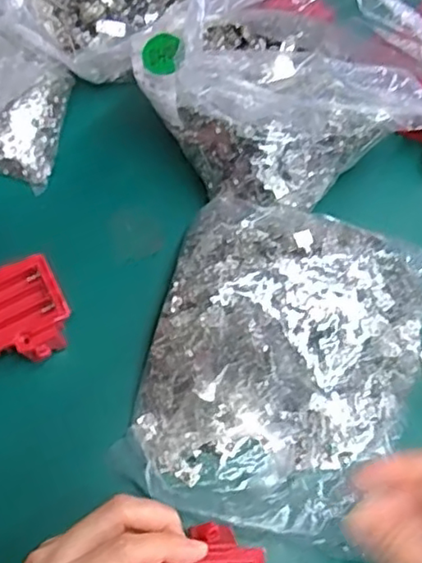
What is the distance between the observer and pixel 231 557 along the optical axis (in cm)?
33.5

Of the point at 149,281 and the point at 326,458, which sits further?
the point at 149,281

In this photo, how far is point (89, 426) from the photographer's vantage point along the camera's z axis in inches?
16.04

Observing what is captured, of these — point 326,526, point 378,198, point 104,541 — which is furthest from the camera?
point 378,198

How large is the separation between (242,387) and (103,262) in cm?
13.9

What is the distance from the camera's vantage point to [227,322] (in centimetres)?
40.8

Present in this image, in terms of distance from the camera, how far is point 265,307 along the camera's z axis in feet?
1.334

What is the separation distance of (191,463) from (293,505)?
2.72 inches

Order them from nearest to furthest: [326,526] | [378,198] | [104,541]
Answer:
[104,541], [326,526], [378,198]

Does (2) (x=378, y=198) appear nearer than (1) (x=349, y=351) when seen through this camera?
No

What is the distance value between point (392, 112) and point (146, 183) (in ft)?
0.617

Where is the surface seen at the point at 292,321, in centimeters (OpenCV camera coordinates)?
(5.4, 2.6, 40.8)

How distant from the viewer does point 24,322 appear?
0.399 metres

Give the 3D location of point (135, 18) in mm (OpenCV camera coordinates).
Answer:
(-63, -220, 526)

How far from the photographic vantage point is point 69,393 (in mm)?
417

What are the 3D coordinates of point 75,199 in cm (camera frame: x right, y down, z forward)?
(-10.3, -6.2, 47.9)

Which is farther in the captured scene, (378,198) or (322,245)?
(378,198)

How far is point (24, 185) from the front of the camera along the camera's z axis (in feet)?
1.569

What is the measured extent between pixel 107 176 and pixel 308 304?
192 mm

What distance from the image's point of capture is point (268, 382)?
0.410m

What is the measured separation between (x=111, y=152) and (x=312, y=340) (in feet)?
0.720

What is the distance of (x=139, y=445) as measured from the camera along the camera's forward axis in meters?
0.398

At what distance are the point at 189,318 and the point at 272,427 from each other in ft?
0.295
